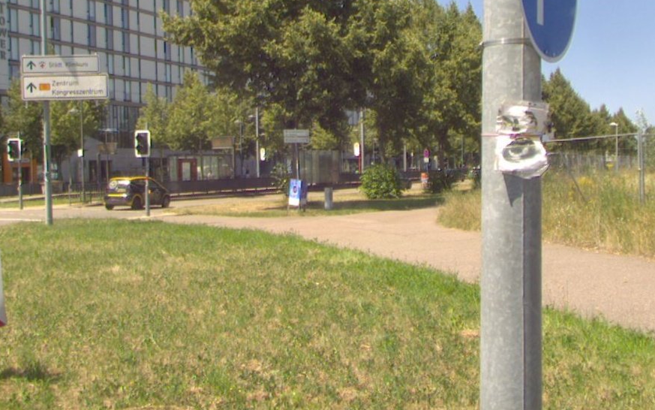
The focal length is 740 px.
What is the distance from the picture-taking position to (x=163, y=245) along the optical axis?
14660mm

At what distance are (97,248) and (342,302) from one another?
770 centimetres

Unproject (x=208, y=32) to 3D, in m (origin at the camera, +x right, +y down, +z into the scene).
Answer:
(-4.56, -6.32, 27.66)

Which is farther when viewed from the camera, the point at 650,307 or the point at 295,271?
the point at 295,271

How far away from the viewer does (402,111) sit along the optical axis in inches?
1722

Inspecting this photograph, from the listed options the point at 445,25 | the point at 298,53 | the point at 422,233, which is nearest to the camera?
the point at 422,233

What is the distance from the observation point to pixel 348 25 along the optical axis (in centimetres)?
2772

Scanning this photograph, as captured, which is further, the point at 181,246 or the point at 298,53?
the point at 298,53

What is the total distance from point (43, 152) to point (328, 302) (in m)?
65.7

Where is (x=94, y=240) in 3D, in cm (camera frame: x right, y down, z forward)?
(-503, 73, 1563)

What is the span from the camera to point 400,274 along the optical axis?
9.50 meters

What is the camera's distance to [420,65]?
3916cm

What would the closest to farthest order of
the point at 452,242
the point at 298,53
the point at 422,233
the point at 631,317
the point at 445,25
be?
the point at 631,317 < the point at 452,242 < the point at 422,233 < the point at 298,53 < the point at 445,25

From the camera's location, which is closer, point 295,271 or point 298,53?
point 295,271

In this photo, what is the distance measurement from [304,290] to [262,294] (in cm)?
56

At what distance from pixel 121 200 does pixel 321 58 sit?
1111cm

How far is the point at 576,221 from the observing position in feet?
44.9

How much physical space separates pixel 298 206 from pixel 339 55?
5621 millimetres

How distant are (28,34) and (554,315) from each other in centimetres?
8072

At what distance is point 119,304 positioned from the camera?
7644 millimetres

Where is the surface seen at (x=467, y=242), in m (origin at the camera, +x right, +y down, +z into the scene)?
(2.77, 0.71, 14.92)

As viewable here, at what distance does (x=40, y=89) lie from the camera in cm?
2072

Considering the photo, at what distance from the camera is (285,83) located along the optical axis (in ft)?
91.5
